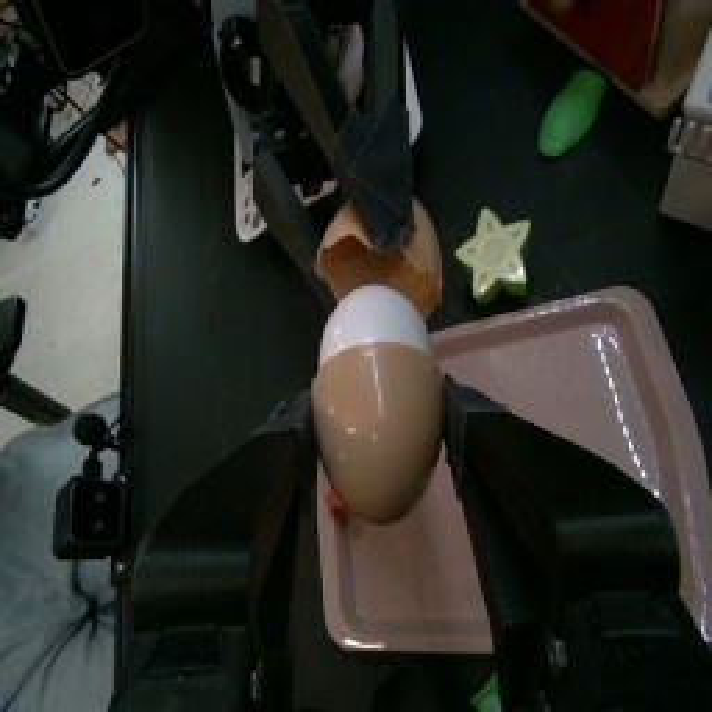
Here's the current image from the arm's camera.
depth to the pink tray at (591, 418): 252mm
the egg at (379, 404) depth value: 115mm
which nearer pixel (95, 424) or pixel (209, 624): pixel (209, 624)
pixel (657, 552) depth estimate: 71mm
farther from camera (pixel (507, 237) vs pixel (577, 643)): pixel (507, 237)
